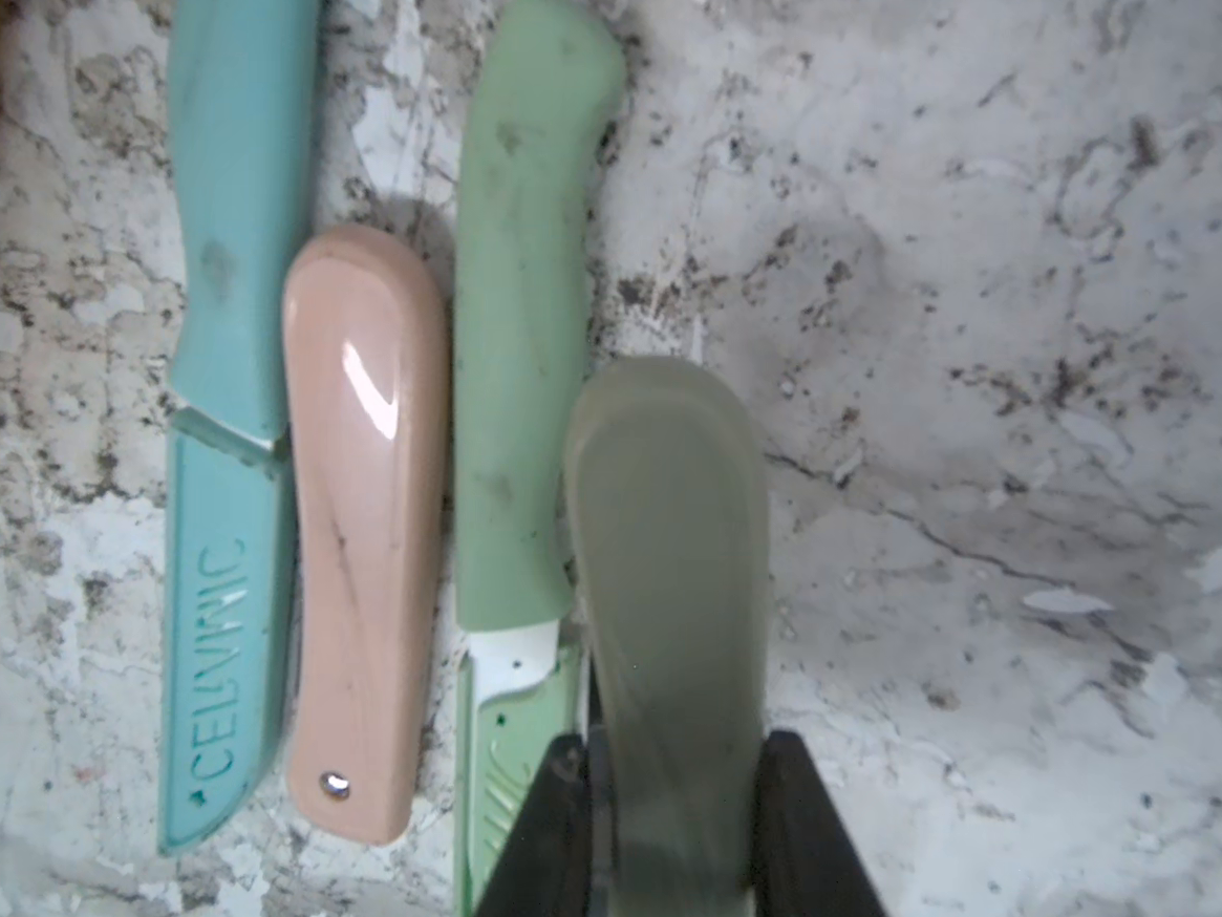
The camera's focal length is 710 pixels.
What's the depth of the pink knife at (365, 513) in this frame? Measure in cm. 10.6 centimetres, roughly.
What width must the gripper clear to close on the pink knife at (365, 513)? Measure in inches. I'd put it at 0.8 inches.
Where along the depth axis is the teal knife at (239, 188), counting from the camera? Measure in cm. I'd estimate 9.7 centimetres.
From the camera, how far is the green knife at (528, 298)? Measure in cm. It's about 9.6 centimetres away.
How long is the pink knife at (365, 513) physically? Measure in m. Best guess, 0.099 metres.
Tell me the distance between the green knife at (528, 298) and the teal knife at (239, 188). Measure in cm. It comes to 4.2 centimetres.
